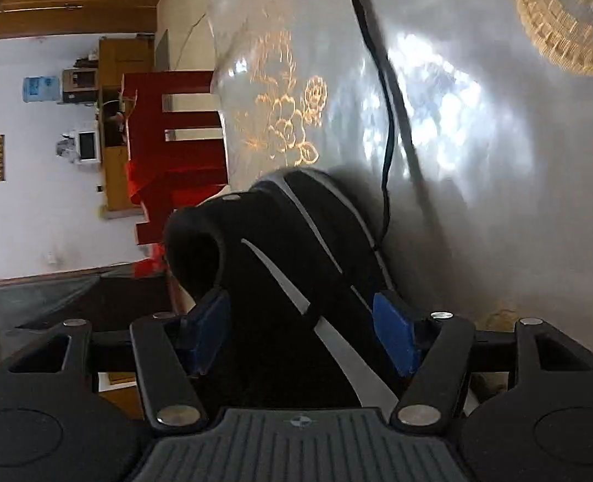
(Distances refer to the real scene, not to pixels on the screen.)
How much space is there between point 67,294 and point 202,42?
2578mm

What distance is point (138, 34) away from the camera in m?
3.491

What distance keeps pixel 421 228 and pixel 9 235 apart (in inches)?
157.00

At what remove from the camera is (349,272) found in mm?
164

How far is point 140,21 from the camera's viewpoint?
338.4cm

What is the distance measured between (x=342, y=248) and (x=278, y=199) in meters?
0.036

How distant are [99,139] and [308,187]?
369.8 centimetres

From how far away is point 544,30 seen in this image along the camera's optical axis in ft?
0.323

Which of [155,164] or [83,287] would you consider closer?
[155,164]

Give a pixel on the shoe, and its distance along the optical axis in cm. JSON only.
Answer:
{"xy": [285, 277], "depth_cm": 15.6}

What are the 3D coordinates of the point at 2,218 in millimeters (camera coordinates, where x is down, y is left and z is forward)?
(-126, 2703, 3063)

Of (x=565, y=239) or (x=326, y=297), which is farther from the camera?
(x=326, y=297)

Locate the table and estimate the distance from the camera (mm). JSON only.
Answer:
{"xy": [548, 167], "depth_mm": 110}

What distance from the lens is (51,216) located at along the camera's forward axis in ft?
10.910

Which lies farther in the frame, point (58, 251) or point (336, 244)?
point (58, 251)

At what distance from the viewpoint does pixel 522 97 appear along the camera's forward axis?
0.113 meters

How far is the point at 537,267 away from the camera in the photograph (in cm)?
11.9

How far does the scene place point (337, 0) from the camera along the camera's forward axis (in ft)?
0.593

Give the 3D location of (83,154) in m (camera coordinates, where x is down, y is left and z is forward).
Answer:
(-0.753, 1.961, 3.347)

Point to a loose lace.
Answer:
(372, 46)
